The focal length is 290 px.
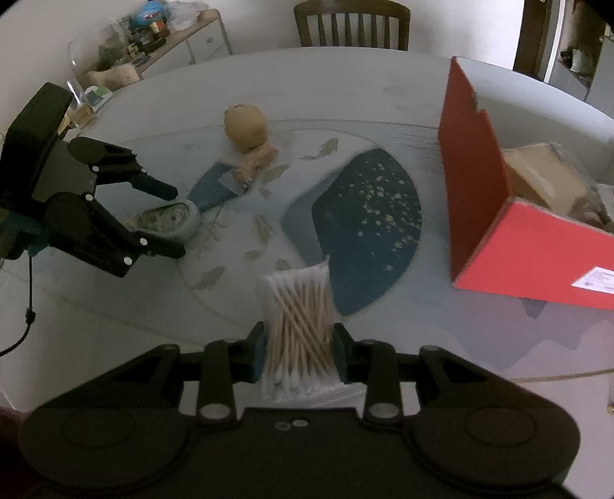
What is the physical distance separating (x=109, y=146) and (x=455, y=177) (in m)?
0.343

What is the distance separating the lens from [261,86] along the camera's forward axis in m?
0.415

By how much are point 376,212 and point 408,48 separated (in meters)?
1.145

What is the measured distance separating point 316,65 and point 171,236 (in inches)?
16.14

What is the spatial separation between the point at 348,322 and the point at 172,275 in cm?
16.9

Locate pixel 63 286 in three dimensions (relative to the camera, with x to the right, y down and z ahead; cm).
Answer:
(-31.2, 3.1, 27.8)

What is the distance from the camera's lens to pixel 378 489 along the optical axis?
0.034 meters

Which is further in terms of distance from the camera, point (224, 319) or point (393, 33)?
point (393, 33)

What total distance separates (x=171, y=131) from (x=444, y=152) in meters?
0.399

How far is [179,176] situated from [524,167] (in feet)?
1.238

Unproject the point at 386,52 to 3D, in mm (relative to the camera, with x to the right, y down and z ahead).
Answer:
(172, -426, 445)

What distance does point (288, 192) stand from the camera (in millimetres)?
284

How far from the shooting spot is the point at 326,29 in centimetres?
89.6

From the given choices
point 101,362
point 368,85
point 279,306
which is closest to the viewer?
point 279,306

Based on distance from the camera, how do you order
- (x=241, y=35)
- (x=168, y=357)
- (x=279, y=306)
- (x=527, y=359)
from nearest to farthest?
1. (x=168, y=357)
2. (x=279, y=306)
3. (x=527, y=359)
4. (x=241, y=35)

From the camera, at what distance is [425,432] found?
46mm

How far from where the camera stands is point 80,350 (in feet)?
0.756

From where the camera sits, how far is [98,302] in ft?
0.840

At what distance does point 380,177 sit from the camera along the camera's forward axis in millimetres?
277

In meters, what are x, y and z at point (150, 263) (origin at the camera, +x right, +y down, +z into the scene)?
(-0.157, 0.001, 0.268)

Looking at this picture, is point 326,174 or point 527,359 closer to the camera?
point 527,359

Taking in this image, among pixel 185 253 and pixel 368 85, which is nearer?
pixel 185 253

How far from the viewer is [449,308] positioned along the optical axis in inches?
7.99
